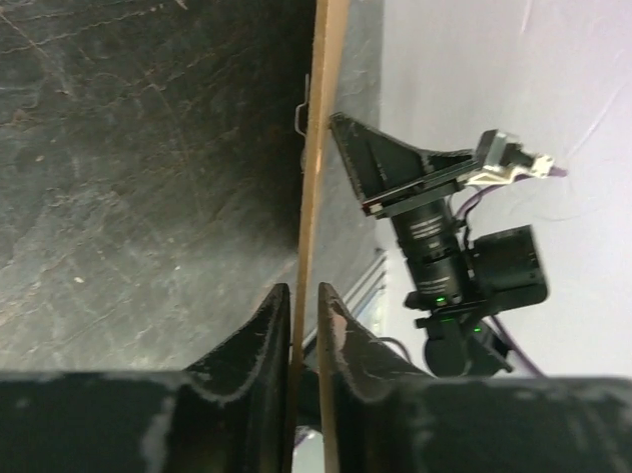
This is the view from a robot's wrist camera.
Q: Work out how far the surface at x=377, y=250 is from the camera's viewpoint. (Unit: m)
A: 0.723
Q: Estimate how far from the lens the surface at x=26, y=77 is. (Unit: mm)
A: 205
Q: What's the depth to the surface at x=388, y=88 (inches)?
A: 24.1
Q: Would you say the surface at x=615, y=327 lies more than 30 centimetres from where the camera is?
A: yes
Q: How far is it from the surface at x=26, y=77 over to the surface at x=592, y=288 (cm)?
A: 67.5
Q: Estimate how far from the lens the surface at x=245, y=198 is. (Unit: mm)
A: 377
